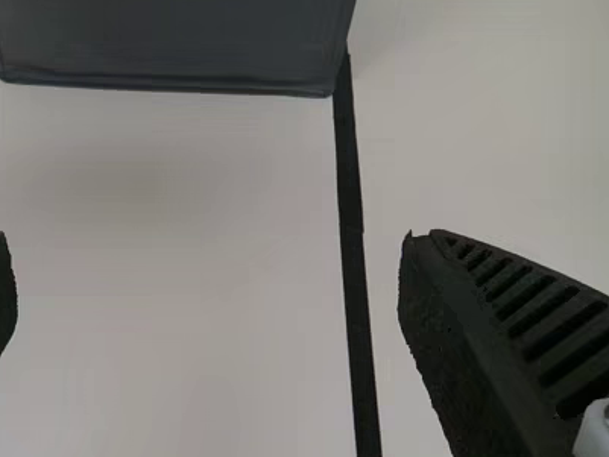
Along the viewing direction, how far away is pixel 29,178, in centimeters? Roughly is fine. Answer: roughly 45 centimeters
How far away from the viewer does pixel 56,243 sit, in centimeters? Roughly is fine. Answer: roughly 44 centimeters
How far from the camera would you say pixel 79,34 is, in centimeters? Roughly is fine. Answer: roughly 44 centimeters
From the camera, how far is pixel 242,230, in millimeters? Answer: roughly 463 millimeters
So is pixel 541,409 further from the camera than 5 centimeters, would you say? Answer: yes
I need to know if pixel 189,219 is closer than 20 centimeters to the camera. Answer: no
